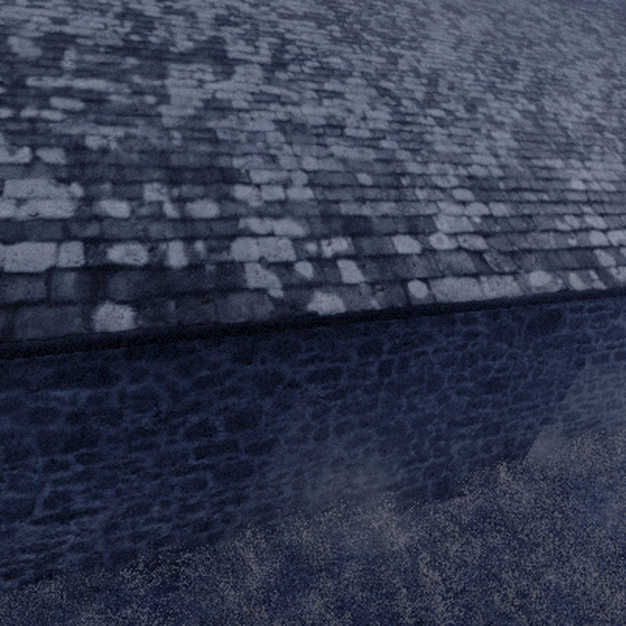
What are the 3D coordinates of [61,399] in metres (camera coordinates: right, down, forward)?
(-2.20, 0.73, 4.39)

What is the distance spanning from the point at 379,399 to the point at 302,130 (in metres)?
3.45

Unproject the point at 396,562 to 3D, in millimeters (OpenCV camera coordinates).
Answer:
(824, 2478, 5541)

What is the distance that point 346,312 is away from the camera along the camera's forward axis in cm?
513

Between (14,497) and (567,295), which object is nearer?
(14,497)

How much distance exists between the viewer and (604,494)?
24.6ft

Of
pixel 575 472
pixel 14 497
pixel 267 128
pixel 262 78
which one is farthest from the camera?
pixel 575 472

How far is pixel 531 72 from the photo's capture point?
9.13 meters

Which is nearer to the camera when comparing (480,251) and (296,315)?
(296,315)

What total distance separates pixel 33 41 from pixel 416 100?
5322 millimetres

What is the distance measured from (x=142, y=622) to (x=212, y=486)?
1252 mm

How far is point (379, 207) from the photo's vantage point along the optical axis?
6019 mm

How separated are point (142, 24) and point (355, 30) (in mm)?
3589

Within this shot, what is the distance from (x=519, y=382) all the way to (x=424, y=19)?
6731 mm

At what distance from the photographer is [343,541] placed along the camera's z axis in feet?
19.5

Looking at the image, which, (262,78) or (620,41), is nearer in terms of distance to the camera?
(262,78)

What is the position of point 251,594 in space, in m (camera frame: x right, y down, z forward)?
(-0.60, 2.60, 5.12)

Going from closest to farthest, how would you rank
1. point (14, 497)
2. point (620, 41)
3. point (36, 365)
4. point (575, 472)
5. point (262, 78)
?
point (36, 365) < point (14, 497) < point (262, 78) < point (575, 472) < point (620, 41)

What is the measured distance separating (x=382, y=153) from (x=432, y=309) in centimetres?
229

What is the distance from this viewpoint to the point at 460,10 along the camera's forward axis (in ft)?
31.5

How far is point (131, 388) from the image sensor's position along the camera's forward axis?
182 inches

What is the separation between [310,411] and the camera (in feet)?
18.5

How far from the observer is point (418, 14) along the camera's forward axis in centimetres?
890
